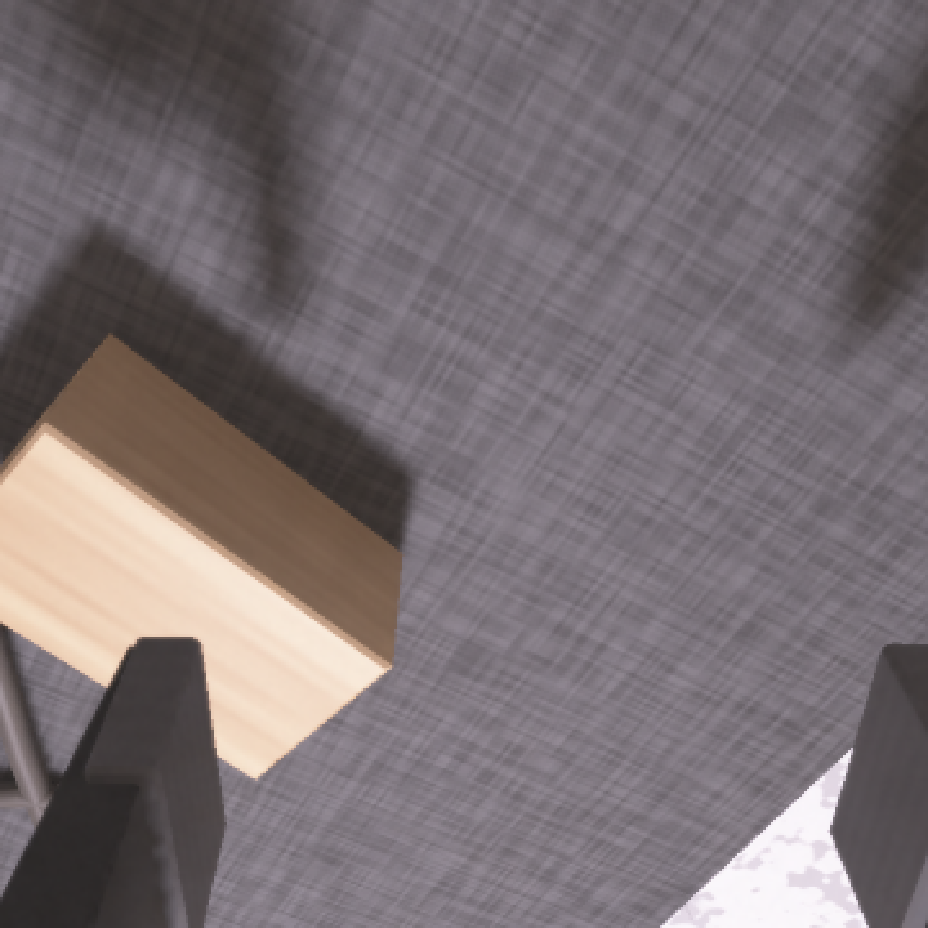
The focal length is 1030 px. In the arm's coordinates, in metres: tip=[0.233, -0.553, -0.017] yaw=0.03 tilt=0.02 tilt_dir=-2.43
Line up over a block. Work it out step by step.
Block: pixel (179, 555)
Going straight down, the gripper lands at: (512, 459)
Gap right in the image ~ -0.043 m
Gap up in the image ~ 0.001 m
Image right, in the arm's axes = (cos(yaw), sin(yaw)) = (cos(0.03), sin(0.03)) = (1.000, 0.030)
Image up, in the arm's axes = (-sin(yaw), cos(yaw)) = (-0.030, 1.000)
Move = gap right * image right + gap up * image up = -0.043 * (1.000, 0.030) + 0.001 * (-0.030, 1.000) = (-0.043, 0.000) m
Goal = tip + move = (0.233, -0.553) + (-0.043, 0.000) = (0.190, -0.553) m
Length of the move = sqrt((-0.043)**2 + 0.000**2) = 0.043 m
Lined up before moving (within 0.02 m)? 0.043 >= 0.02, so no
